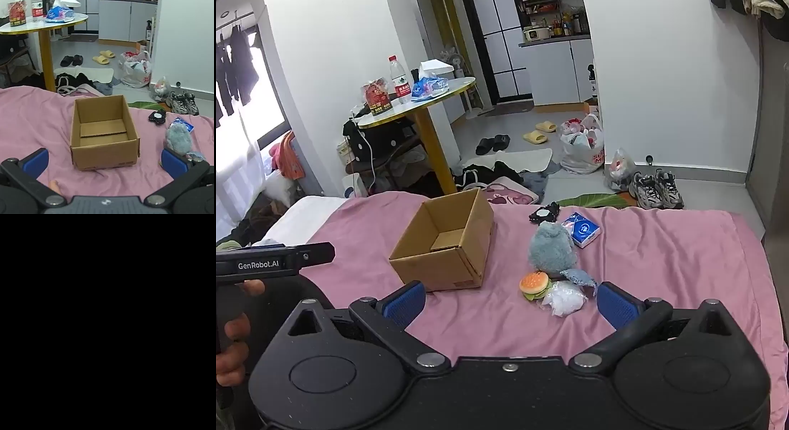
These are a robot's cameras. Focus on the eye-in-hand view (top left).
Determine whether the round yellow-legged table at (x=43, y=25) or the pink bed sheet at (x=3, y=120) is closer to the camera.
The pink bed sheet.
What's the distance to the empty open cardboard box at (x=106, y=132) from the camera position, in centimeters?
53.5 centimeters.
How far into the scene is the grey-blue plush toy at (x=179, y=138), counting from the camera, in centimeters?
42.9 centimeters.
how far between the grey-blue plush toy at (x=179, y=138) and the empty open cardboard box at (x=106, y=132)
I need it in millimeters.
223 millimeters.
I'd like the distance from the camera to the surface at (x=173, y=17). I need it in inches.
46.0 inches.
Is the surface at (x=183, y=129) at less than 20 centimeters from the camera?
Nope.
